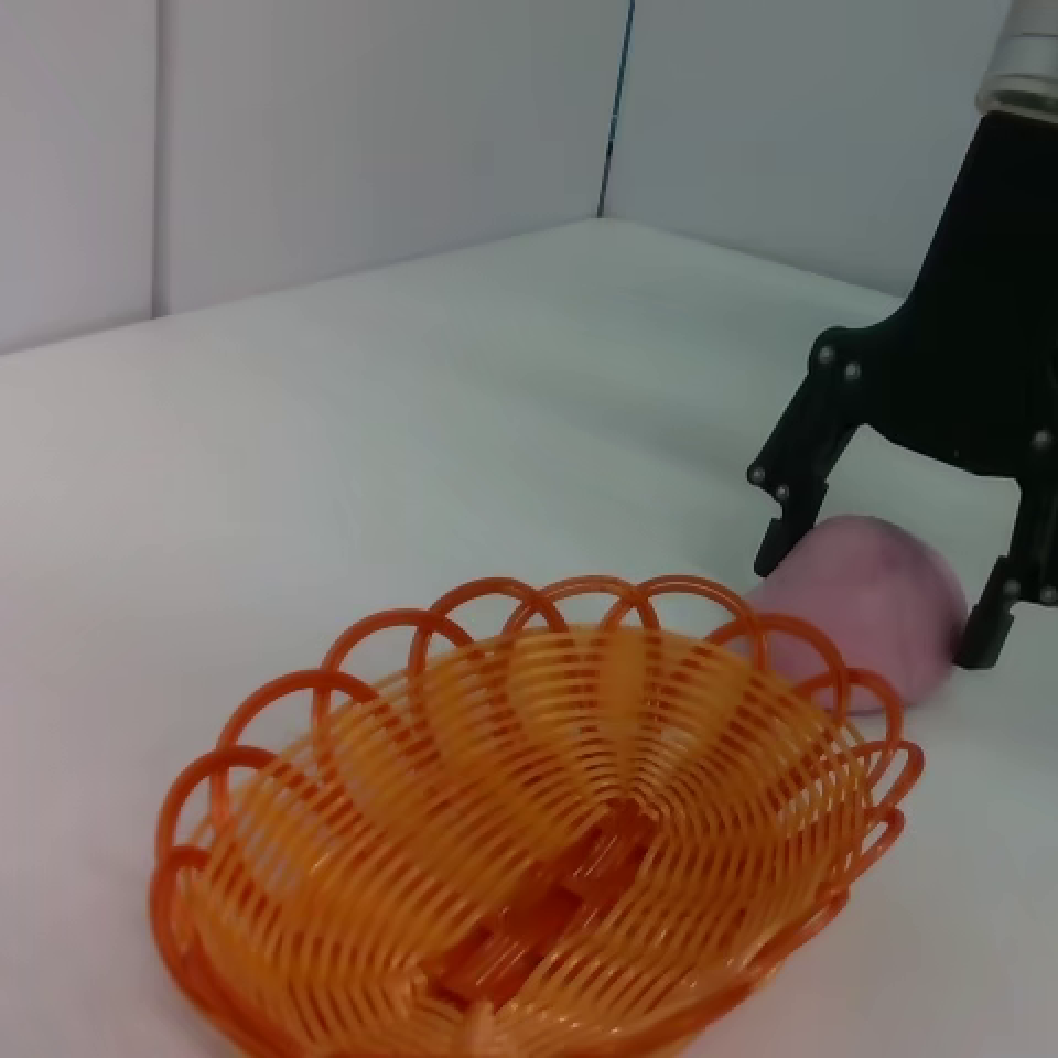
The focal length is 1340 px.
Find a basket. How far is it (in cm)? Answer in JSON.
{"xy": [560, 838], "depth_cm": 29.5}
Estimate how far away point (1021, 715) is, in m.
0.389
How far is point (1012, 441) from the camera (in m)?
0.347
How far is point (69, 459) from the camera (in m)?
0.427
